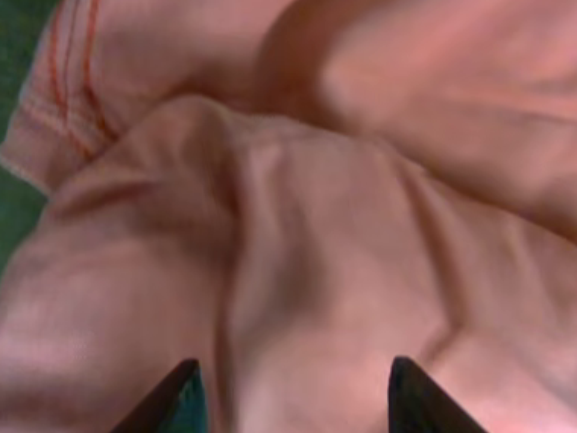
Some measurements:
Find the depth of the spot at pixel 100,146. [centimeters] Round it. 12
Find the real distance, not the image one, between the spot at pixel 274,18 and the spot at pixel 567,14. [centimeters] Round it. 10
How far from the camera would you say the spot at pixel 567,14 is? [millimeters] 160
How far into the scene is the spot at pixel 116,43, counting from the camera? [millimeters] 119
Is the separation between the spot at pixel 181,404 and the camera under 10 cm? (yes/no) Yes
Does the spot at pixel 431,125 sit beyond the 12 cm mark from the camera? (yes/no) Yes
